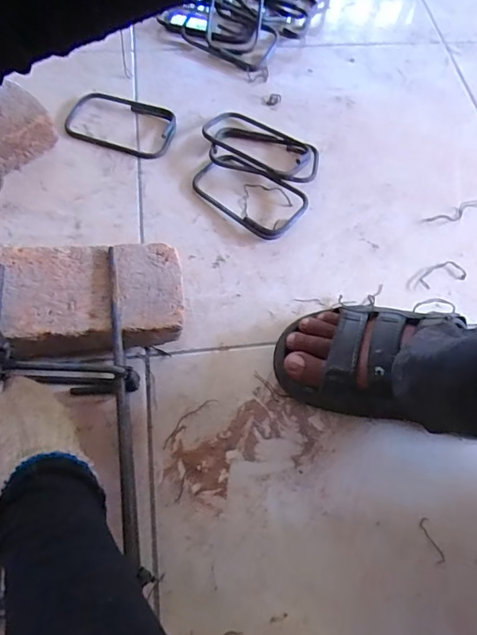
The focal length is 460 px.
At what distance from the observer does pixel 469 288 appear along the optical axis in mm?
552

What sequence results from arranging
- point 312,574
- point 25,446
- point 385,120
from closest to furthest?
1. point 25,446
2. point 312,574
3. point 385,120

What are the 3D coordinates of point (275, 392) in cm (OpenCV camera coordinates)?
(3.8, 7.7, 47.7)

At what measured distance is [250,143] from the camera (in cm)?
62.1

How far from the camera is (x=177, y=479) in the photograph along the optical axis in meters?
0.436

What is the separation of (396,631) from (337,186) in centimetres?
48.4

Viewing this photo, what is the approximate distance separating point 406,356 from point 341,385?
0.263ft

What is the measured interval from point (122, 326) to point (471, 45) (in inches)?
29.45

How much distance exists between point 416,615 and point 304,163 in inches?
19.49

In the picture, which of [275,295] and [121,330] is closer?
[121,330]

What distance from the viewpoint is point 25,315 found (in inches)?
16.88

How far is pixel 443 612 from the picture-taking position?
1.320 feet

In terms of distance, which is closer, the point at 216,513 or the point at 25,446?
the point at 25,446

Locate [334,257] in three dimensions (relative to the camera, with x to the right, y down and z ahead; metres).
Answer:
(0.115, -0.072, 0.556)

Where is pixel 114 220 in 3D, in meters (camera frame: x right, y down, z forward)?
(-0.149, -0.117, 0.558)

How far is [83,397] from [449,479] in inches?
14.46

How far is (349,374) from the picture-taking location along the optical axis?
1.422 ft

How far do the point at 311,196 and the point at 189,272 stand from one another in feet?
0.609

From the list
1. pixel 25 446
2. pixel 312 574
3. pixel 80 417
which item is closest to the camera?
pixel 25 446

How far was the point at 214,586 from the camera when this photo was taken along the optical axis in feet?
1.312

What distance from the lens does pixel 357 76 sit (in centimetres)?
70.3

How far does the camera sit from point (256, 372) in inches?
18.99
